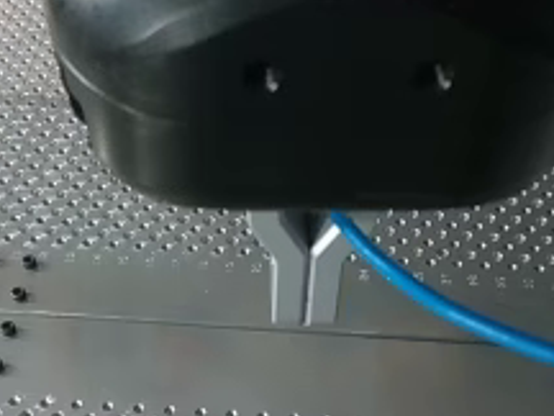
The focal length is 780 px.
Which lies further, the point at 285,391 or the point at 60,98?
the point at 60,98

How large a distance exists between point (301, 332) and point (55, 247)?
19.7 cm

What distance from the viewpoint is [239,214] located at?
2.015 ft

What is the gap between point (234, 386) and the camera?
50.3 cm

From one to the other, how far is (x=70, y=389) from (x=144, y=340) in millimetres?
60

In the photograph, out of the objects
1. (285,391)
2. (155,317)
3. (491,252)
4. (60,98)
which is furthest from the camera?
(60,98)

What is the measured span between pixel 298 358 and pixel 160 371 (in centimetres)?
9.4

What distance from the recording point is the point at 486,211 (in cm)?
62.8

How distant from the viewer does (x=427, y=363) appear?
20.64 inches

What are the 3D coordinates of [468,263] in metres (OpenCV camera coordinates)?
(0.143, 0.042, 0.589)

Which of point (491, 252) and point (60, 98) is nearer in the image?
point (491, 252)

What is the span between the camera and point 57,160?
64.8cm

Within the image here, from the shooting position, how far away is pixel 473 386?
1.686 ft

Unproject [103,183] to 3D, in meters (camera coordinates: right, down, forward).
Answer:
(-0.141, -0.020, 0.632)

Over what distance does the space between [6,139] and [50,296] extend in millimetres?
181

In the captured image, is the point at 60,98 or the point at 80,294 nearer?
the point at 80,294

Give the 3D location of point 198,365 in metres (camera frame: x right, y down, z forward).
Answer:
(-0.052, 0.106, 0.514)

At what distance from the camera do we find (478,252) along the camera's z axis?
1.959 feet

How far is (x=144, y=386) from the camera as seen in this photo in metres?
0.500

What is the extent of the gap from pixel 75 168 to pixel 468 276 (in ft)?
1.065

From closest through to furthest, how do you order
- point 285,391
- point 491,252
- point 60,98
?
point 285,391, point 491,252, point 60,98

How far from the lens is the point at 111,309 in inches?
21.38
